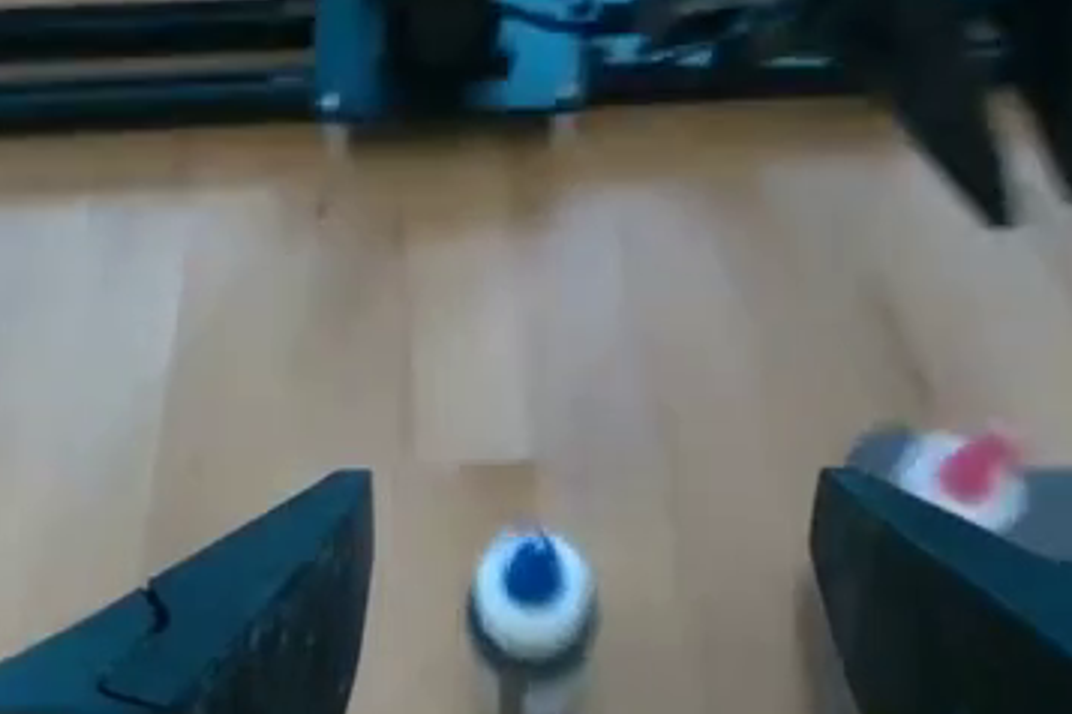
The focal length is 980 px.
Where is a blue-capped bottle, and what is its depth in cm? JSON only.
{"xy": [529, 598], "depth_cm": 24.8}
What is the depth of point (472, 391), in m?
0.376
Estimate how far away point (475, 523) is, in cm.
34.5
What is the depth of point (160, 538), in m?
0.341
